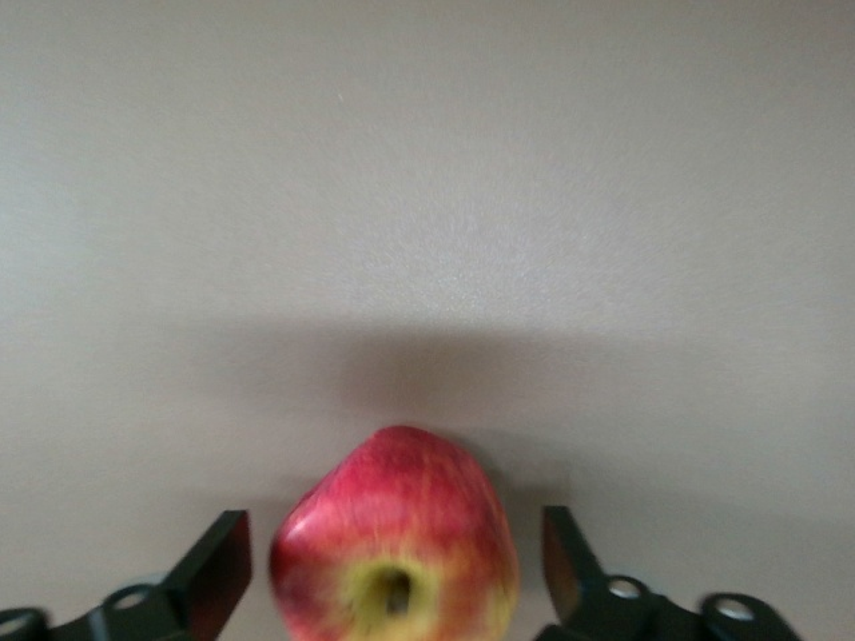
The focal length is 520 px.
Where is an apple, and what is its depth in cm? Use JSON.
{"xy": [396, 550], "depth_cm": 12.0}
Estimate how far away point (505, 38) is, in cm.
18.0
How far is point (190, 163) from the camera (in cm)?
18.5
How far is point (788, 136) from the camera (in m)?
0.18
